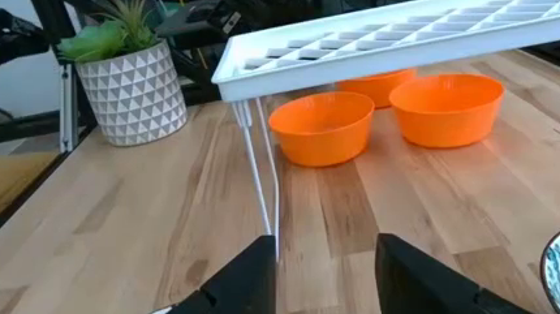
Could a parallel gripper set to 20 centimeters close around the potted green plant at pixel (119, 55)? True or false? true
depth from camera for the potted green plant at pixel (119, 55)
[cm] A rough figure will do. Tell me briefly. 59 centimeters.
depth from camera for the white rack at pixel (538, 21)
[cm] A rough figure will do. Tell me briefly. Maybe 24 centimeters.
